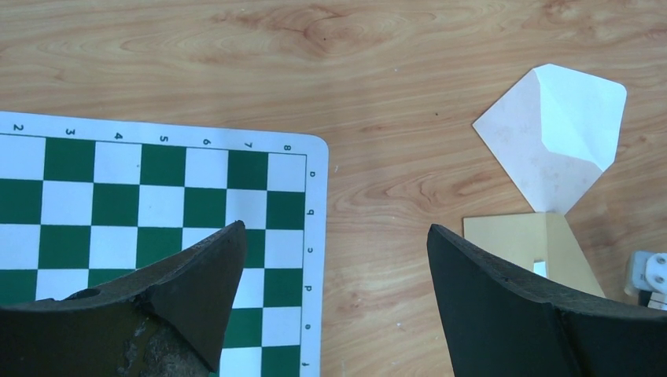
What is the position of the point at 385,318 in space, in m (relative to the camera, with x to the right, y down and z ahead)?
(0.047, 0.132, 0.352)

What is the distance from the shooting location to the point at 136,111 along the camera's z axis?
0.996 feet

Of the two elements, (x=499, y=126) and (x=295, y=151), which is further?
(x=499, y=126)

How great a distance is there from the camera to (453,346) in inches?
4.62

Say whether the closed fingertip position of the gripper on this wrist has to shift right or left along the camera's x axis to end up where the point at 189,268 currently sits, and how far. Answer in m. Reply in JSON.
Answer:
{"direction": "left", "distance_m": 0.040}

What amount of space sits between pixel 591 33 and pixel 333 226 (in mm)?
413

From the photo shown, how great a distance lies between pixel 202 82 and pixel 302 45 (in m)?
0.104

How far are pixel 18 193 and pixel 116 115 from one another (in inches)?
3.92

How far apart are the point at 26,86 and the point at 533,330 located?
1.285 feet

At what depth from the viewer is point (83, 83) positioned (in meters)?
0.294

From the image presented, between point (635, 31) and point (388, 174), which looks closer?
point (388, 174)

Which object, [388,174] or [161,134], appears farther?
[388,174]

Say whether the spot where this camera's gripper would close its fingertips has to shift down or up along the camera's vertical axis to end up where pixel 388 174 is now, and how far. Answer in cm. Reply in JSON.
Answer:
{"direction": "up", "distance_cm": 3.5}

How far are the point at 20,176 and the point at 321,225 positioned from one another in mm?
259

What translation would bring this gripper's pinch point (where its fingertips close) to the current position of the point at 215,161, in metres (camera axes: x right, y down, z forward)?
(-0.114, -0.046, 0.168)

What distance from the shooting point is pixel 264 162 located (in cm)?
32.8

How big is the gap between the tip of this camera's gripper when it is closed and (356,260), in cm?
20.5

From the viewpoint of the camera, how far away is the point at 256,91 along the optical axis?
12.94 inches

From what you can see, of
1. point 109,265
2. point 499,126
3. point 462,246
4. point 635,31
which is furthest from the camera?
point 635,31

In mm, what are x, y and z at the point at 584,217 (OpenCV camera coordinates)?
(302, 31, 416)

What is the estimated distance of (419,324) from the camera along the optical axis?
360 mm

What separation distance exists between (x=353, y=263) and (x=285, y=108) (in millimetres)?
169

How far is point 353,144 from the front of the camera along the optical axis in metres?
0.350

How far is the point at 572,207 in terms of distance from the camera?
412mm

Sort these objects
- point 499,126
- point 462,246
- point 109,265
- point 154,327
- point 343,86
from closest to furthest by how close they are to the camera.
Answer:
point 154,327, point 462,246, point 109,265, point 343,86, point 499,126

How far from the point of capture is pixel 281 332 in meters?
0.326

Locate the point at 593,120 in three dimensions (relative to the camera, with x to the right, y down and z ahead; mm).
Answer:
(308, -87, 408)
